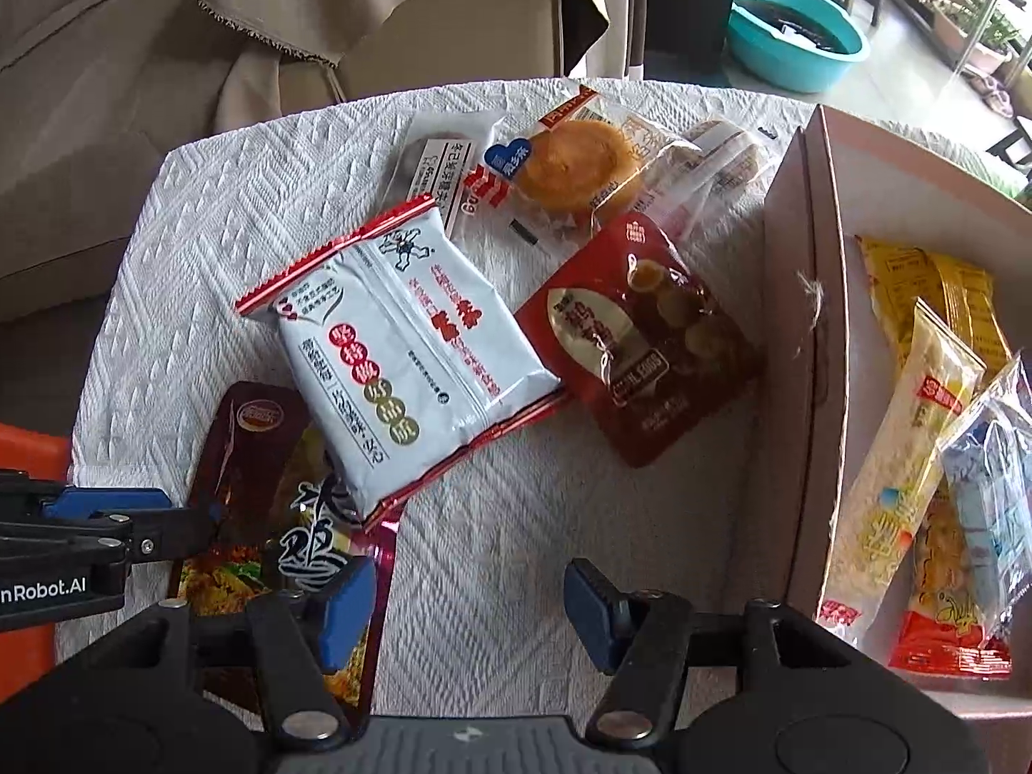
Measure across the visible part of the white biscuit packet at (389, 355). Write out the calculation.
True span ~ 7.4 cm
Opposite edges: (308, 408), (494, 288)
Span in pixels = sqrt((494 - 308)**2 + (408 - 288)**2) = 221 px
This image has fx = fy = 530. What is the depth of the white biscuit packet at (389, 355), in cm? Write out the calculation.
Depth = focal length * true span / span in pixels = 530 * 7.4 / 221 = 17.7 cm
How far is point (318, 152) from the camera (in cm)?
24.0
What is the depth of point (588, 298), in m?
0.183
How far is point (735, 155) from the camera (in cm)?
19.3
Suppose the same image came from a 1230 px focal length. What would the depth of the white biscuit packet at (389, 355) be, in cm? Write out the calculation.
Depth = focal length * true span / span in pixels = 1230 * 7.4 / 221 = 41.2 cm
